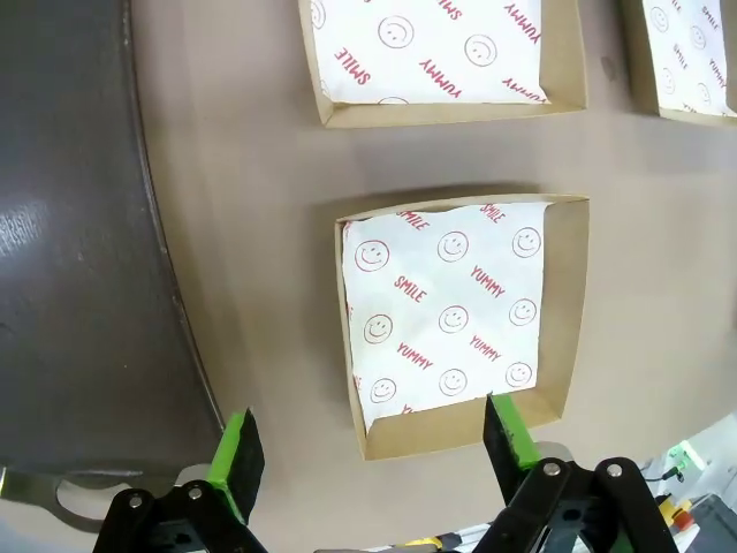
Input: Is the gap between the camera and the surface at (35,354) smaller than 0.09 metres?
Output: No.
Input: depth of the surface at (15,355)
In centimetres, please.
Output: Approximately 20 centimetres.
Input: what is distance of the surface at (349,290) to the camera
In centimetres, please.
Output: Approximately 22 centimetres.
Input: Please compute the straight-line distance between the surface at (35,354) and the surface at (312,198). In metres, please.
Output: Approximately 0.21 metres.
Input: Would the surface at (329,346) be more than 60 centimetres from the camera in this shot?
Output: No.
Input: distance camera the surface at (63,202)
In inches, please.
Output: Approximately 7 inches.
